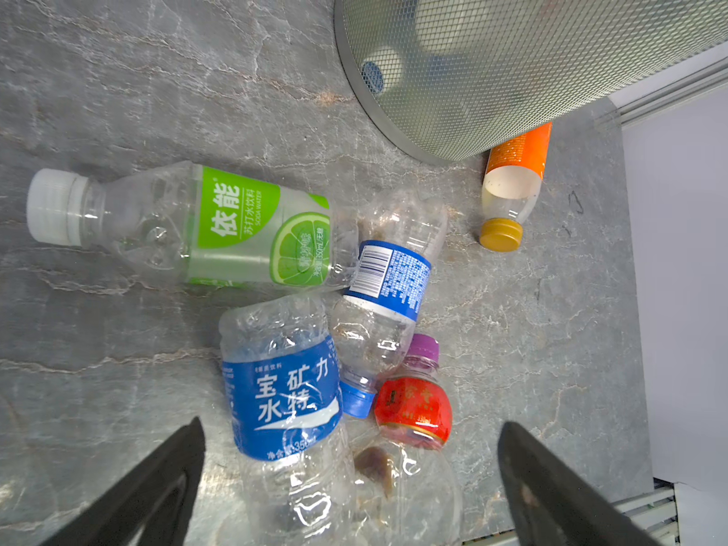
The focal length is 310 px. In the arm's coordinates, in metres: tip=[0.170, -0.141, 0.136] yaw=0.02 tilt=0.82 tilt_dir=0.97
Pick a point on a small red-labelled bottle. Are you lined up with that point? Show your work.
Small red-labelled bottle: pixel (414, 410)
Going straight down, the gripper lands at: (264, 401)
Error right in the picture ≈ 0.112 m
Error up in the picture ≈ -0.021 m
Picture right, in the arm's axes = (cos(yaw), sin(yaw)) = (cos(0.02), sin(0.02)) = (1.000, 0.020)
Picture up, in the arm's axes = (-sin(yaw), cos(yaw)) = (-0.020, 1.000)
Move = error right * picture right + error up * picture up = 0.112 * (1.000, 0.020) + (-0.021) * (-0.020, 1.000) = (0.112, -0.019) m
Goal = tip + move = (0.170, -0.141) + (0.112, -0.019) = (0.282, -0.160) m
Distance to move = sqrt(0.112^2 + (-0.019)^2) = 0.114 m
Lined up (within 0.02 m)? 0.114 >= 0.02, so no
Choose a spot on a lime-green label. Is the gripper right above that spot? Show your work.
Lime-green label: pixel (260, 226)
Going straight down, the gripper lands at: (264, 401)
Error right in the picture ≈ -0.006 m
Error up in the picture ≈ 0.083 m
Picture right, in the arm's axes = (cos(yaw), sin(yaw)) = (cos(0.02), sin(0.02)) = (1.000, 0.020)
Picture up, in the arm's axes = (-sin(yaw), cos(yaw)) = (-0.020, 1.000)
Move = error right * picture right + error up * picture up = -0.006 * (1.000, 0.020) + 0.083 * (-0.020, 1.000) = (-0.008, 0.083) m
Goal = tip + move = (0.170, -0.141) + (-0.008, 0.083) = (0.162, -0.058) m
Distance to move = sqrt((-0.008)^2 + 0.083^2) = 0.083 m
Lined up (within 0.02 m)? 0.083 >= 0.02, so no
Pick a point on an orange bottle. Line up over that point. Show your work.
Orange bottle: pixel (517, 160)
Going straight down, the gripper lands at: (264, 401)
Error right in the picture ≈ 0.267 m
Error up in the picture ≈ 0.197 m
Picture right, in the arm's axes = (cos(yaw), sin(yaw)) = (cos(0.02), sin(0.02)) = (1.000, 0.020)
Picture up, in the arm's axes = (-sin(yaw), cos(yaw)) = (-0.020, 1.000)
Move = error right * picture right + error up * picture up = 0.267 * (1.000, 0.020) + 0.197 * (-0.020, 1.000) = (0.263, 0.202) m
Goal = tip + move = (0.170, -0.141) + (0.263, 0.202) = (0.433, 0.061) m
Distance to move = sqrt(0.263^2 + 0.202^2) = 0.332 m
Lined up to begin with (within 0.02 m)? 0.332 >= 0.02, so no
